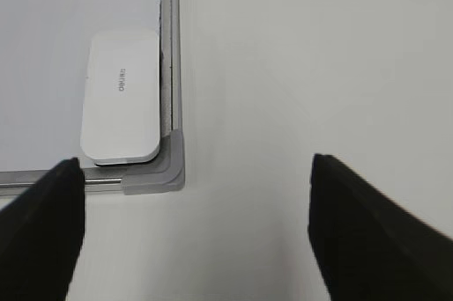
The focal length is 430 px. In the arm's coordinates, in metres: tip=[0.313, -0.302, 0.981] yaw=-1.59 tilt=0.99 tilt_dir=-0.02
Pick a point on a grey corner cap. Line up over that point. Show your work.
Grey corner cap: at (158, 171)
Going straight down, the gripper lands at: (190, 296)
Offset right in the picture ≈ -0.026 m
Offset up in the picture ≈ 0.090 m
Picture right, in the arm's axes = (cos(yaw), sin(yaw)) = (cos(-1.59), sin(-1.59)) = (-0.019, -1.000)
Picture up, in the arm's axes = (-sin(yaw), cos(yaw)) = (1.000, -0.019)
Move = offset right × picture right + offset up × picture up = -0.026 × (-0.019, -1.000) + 0.090 × (1.000, -0.019) = (0.090, 0.024) m
Goal = tip + move = (0.313, -0.302) + (0.090, 0.024) = (0.403, -0.278) m
Distance to move = √(0.090² + 0.024²) = 0.093 m
Lined up before the move (within 0.02 m)? 0.093 ≥ 0.02, so no
